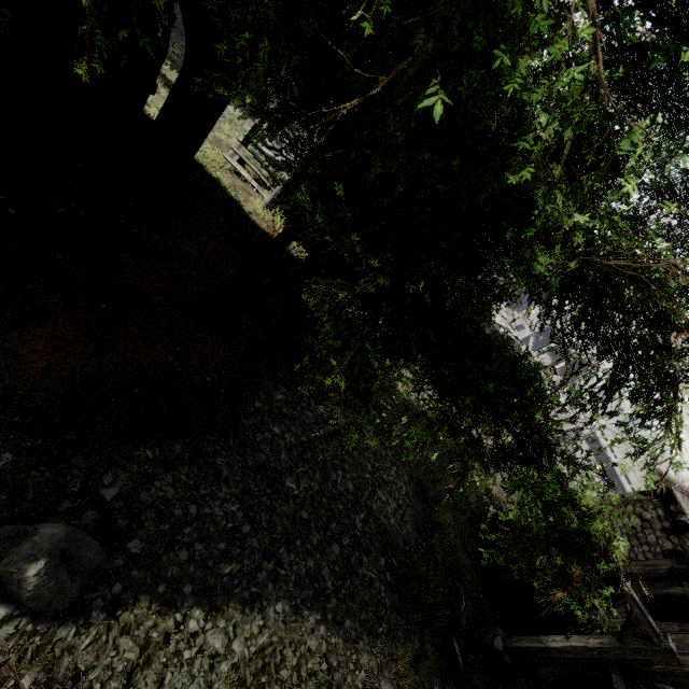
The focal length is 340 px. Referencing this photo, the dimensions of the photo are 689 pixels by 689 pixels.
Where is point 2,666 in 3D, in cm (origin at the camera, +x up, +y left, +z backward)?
(-346, 367, -370)

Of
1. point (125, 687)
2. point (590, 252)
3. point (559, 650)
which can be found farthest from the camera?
point (559, 650)

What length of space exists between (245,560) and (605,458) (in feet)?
152

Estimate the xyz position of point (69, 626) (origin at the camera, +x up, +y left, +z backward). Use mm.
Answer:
(-3422, 3343, -4188)

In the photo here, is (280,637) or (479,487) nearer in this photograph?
(280,637)

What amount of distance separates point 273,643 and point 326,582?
1.55 meters

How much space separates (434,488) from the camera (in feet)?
37.8

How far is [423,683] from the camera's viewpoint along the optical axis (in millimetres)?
7430

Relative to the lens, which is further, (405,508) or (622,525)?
(622,525)

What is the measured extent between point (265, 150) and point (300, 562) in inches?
595

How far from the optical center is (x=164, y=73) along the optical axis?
14.4 metres

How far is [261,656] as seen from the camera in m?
5.46

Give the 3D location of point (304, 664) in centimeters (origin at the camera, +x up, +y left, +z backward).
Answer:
(-544, 69, -585)

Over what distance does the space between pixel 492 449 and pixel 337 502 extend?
5.72 meters

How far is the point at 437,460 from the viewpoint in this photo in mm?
13477

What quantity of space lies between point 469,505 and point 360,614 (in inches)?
311

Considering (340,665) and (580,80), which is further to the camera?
(340,665)

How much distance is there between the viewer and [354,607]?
7.11 meters

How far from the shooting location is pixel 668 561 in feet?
30.4

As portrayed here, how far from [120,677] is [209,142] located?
50.0 feet

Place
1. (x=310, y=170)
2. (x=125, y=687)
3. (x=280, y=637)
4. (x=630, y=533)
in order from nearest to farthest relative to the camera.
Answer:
(x=310, y=170), (x=125, y=687), (x=280, y=637), (x=630, y=533)

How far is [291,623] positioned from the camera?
19.9ft

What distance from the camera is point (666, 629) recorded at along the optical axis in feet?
27.1
